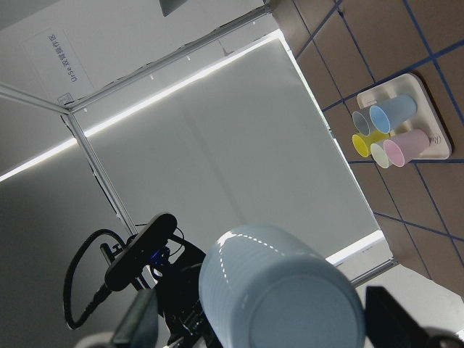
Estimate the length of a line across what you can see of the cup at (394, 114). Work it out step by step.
True span ≈ 6.4 cm
Edge pixels: (387, 100), (399, 124)
Apparent span = √((399 − 387)² + (124 − 100)²) = 27 px
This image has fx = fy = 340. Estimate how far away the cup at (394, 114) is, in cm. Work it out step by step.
Depth = focal length × true span ÷ apparent span = 340 × 6.4 ÷ 27 = 80.6 cm
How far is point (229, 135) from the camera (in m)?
2.518
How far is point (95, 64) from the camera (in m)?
2.526
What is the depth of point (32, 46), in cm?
251.2
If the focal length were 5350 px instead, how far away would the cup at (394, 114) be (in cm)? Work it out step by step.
Depth = focal length × true span ÷ apparent span = 5350 × 6.4 ÷ 27 = 1268.1 cm
